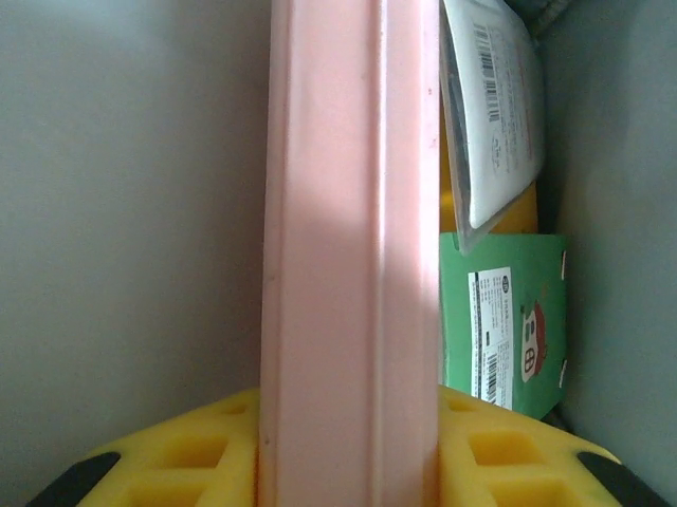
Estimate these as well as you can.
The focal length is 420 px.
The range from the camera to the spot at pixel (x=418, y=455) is 62 mm.
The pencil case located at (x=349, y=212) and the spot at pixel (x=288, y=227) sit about 10 mm from each other.
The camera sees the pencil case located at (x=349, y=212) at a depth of 67 mm.
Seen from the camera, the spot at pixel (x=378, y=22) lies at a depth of 69 mm.
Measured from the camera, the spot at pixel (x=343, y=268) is 66 mm away.
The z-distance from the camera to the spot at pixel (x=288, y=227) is 66 mm.
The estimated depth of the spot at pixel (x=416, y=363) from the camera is 65 mm.
